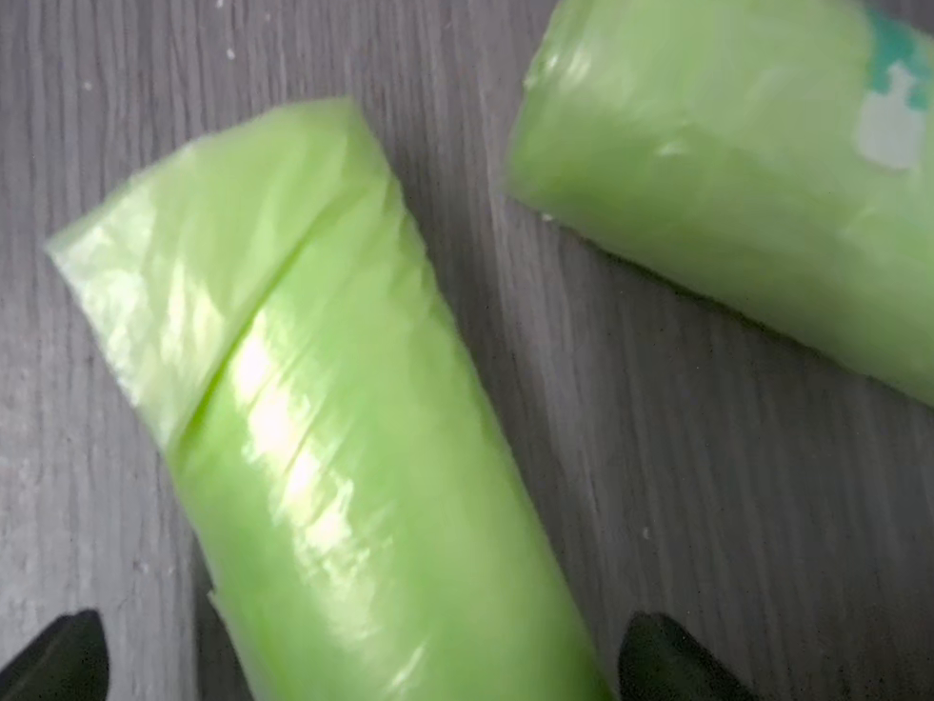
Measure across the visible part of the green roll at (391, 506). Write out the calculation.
True span ≈ 4.6 cm
Edge pixels: (212, 588), (511, 452)
Apparent span = √((511 − 212)² + (588 − 452)²) = 328 px
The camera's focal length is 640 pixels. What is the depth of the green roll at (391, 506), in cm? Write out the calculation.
Depth = focal length × true span ÷ apparent span = 640 × 4.6 ÷ 328 = 9.0 cm
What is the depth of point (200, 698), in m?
0.121
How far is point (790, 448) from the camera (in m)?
0.134
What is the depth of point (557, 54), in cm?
10.4
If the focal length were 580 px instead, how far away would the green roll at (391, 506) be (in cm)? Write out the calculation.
Depth = focal length × true span ÷ apparent span = 580 × 4.6 ÷ 328 = 8.1 cm
